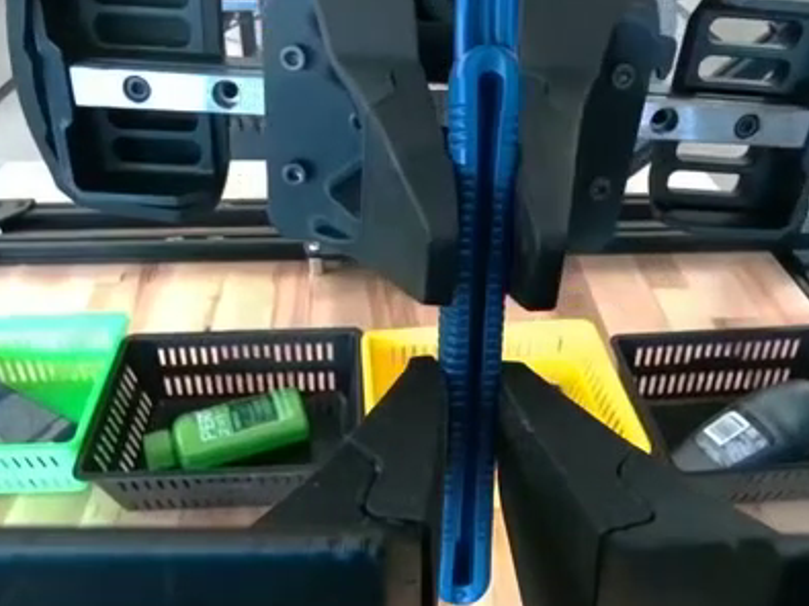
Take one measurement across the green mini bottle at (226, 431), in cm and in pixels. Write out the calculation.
Physical size ≈ 9.7 cm
Opposite edges: (146, 455), (303, 410)
Apparent size = √((303 − 146)² + (455 − 410)²) = 163 px
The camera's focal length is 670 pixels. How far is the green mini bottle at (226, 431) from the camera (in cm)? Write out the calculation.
Distance = focal length × physical size / apparent size = 670 × 9.7 / 163 = 39.9 cm
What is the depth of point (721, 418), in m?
0.407
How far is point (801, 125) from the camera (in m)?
0.158
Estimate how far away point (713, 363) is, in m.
0.451
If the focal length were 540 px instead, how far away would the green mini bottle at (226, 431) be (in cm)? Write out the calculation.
Distance = focal length × physical size / apparent size = 540 × 9.7 / 163 = 32.1 cm
